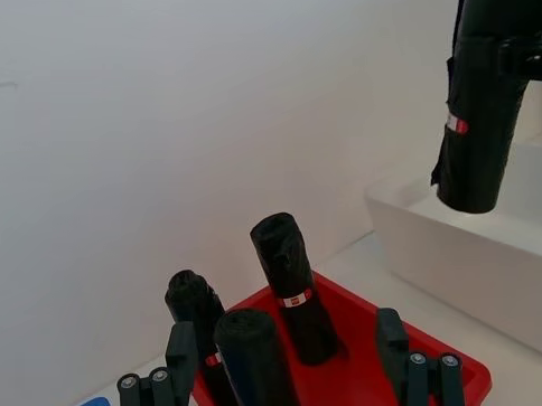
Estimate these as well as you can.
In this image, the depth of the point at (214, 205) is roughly 53.8 centimetres.
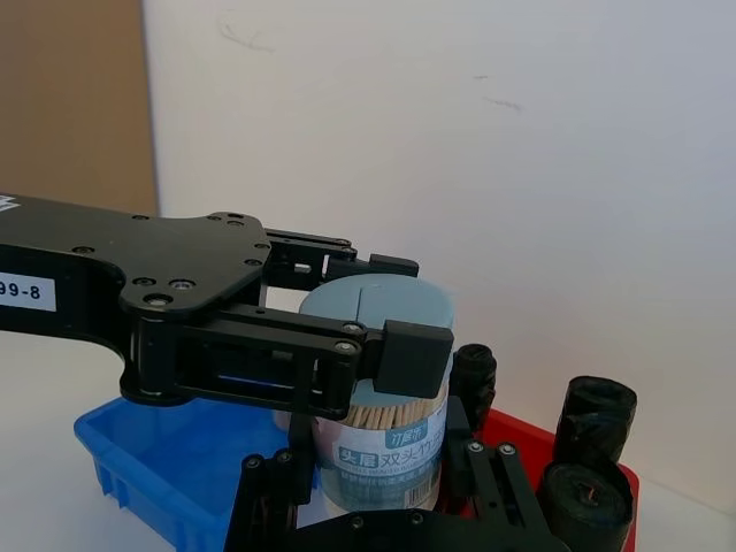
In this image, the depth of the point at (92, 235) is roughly 13.5 centimetres.
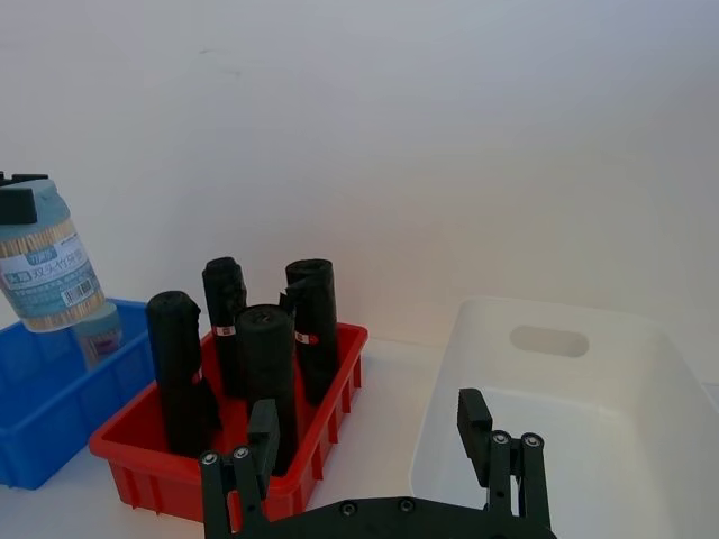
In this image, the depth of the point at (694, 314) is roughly 49.0 centimetres.
